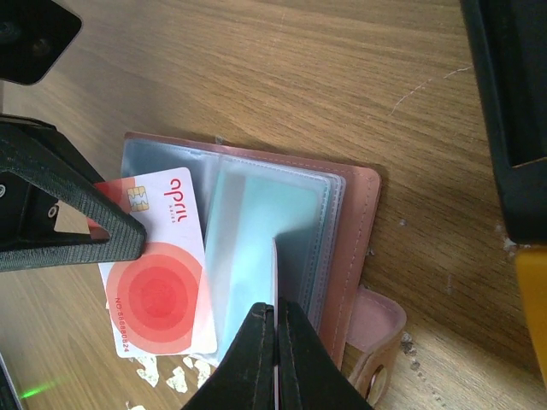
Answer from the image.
Operator: i need the depth for pixel [210, 355]
Robot: Approximately 15.6 centimeters.
Operator: Which has the lower depth value, pixel [232, 137] or pixel [464, 391]?
Robot: Pixel [464, 391].
Operator: Looking at this photo, what's the depth of pixel [0, 108]?
Robot: Approximately 37.6 centimeters.
Operator: Pixel [445, 21] — depth?
Robot: Approximately 10.2 centimeters.
Operator: Could you estimate how far pixel [206, 343] is from the camera?
Robot: Approximately 15.3 centimeters.
